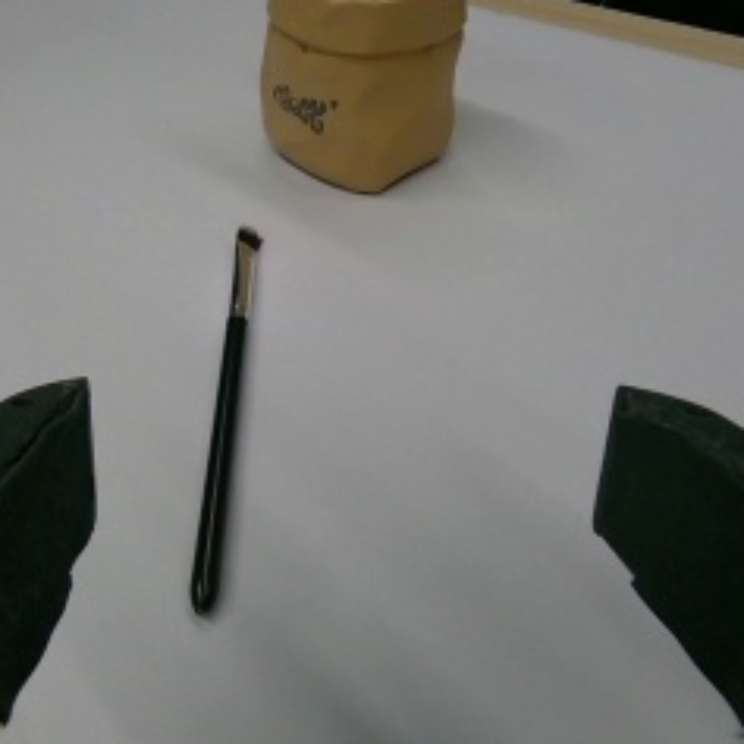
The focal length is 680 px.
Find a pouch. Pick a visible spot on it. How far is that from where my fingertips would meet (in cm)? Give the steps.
Where the fingertips would meet: at (331, 419), depth: about 11.2 cm
Pouch: at (365, 86), depth: about 24.9 cm
Ahead = object depth - fingertip depth = 24.9 - 11.2 = 13.7 cm
Right of the fingertips: about 2.4 cm
Down from the fingertips: about -11.2 cm
Straight-line distance = sqrt(ahead^2 + right^2 + down^2) = sqrt(13.7^2 + 2.4^2 + (-11.2)^2) = 17.9 cm
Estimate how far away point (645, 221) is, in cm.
25.0
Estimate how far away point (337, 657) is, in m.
0.15
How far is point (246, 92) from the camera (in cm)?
35.1
